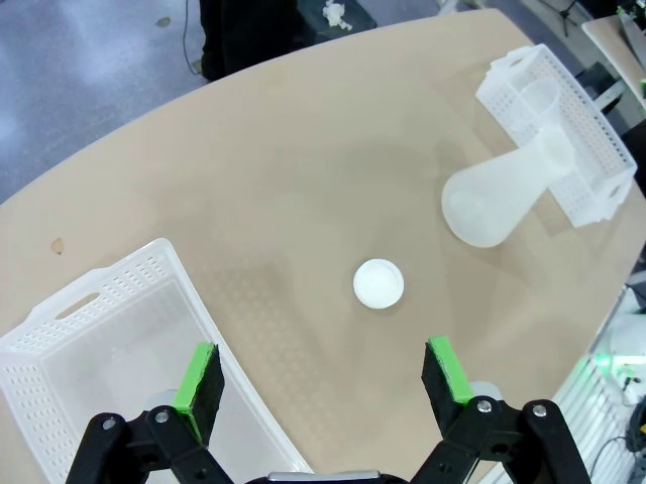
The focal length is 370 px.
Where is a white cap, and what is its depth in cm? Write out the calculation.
Position in the image: (378, 277)
Opposite edges: (353, 283), (403, 283)
Apparent size = 403 - 353 = 50 px
Physical size: about 5.5 cm
Depth = focal length * physical size / apparent size = 370 * 5.5 / 50 = 40.7 cm
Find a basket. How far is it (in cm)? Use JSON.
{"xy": [79, 362], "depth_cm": 29.8}
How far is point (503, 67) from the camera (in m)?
0.448
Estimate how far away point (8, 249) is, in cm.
30.9
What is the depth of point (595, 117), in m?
0.499
